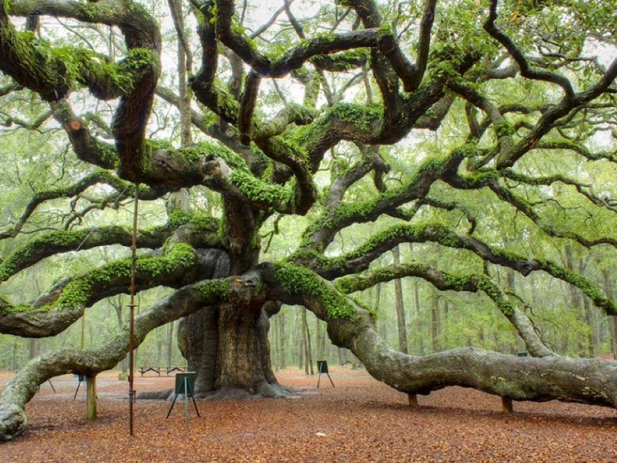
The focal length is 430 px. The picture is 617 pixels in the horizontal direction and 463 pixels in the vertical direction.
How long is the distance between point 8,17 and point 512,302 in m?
10.1

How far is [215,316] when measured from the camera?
985cm

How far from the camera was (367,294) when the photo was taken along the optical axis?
26.6m

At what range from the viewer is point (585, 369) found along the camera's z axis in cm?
577

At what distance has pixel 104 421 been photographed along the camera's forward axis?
657cm

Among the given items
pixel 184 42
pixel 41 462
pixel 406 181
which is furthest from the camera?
pixel 406 181

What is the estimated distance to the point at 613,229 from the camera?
1137 centimetres

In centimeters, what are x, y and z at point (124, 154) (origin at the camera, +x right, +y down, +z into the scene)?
(-277, -116, 649)

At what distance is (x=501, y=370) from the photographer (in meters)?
6.40

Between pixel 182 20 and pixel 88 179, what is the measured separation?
4748 mm

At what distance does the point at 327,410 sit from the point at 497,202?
872cm

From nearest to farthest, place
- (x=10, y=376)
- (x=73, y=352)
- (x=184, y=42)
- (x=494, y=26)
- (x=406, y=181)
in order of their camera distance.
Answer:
(x=494, y=26)
(x=73, y=352)
(x=184, y=42)
(x=406, y=181)
(x=10, y=376)

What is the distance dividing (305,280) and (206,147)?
329 centimetres

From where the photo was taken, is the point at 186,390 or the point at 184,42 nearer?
the point at 186,390

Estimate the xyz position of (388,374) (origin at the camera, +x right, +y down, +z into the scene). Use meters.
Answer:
(1.37, 2.43, 7.44)

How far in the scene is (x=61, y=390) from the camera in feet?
45.4

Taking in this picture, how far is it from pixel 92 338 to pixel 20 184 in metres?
34.2

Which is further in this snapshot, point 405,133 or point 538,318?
point 538,318

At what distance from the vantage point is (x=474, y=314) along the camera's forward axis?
18366mm

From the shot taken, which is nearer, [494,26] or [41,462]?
[41,462]

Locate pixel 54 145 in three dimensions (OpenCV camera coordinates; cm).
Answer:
(-873, -295, 1477)

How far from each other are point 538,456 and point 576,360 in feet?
8.29

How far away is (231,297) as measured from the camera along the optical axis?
28.8 ft
